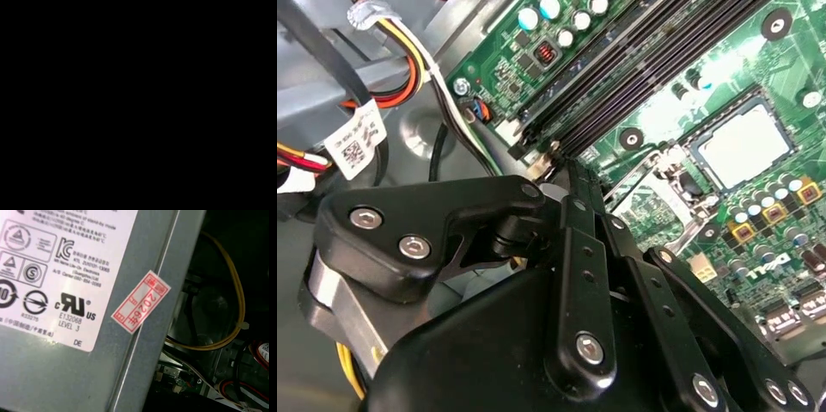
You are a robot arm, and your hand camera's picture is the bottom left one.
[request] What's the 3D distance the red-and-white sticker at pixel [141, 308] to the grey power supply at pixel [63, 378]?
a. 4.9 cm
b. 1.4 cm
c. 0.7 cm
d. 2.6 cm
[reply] d. 2.6 cm
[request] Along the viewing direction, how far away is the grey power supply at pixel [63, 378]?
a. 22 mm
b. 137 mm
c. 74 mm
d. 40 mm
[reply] d. 40 mm
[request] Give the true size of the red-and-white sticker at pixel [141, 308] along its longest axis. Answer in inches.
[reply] 0.6 in
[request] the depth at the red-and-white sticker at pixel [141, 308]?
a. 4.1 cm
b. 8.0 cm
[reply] a. 4.1 cm
